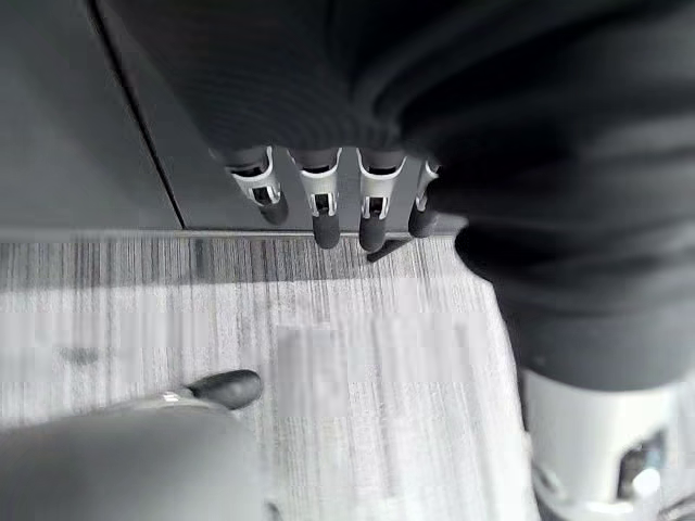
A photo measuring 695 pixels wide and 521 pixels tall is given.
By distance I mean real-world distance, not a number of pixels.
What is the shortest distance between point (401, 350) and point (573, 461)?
63.1 cm

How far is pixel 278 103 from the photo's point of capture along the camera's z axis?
81mm

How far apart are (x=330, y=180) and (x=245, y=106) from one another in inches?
2.93

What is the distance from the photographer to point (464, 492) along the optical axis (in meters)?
0.685

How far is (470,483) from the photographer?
0.694 m

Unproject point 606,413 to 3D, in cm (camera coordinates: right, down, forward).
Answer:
(5.6, 2.9, 7.6)

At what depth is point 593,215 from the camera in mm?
57

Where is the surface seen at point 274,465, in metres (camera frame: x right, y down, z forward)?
(-0.139, 0.317, 0.588)

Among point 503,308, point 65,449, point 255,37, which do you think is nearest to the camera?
point 255,37

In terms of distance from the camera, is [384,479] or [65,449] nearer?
[65,449]

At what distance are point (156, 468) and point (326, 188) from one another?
5.65 inches

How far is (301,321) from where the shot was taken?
66.2 centimetres

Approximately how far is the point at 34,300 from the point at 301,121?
0.686 meters

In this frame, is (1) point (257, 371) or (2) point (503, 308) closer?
(2) point (503, 308)

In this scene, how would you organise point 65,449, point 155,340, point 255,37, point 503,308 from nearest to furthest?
point 255,37 → point 503,308 → point 65,449 → point 155,340

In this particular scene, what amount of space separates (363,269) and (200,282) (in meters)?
0.316

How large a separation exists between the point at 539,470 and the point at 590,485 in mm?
13

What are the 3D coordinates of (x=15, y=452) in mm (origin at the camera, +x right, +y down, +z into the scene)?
(-128, 65, 127)

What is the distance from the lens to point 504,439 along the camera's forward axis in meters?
0.741

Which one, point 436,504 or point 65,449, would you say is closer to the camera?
point 65,449

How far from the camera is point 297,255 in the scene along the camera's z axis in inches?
26.88

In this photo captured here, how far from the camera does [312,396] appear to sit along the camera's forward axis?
0.638 m

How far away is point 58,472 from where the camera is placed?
0.407 ft
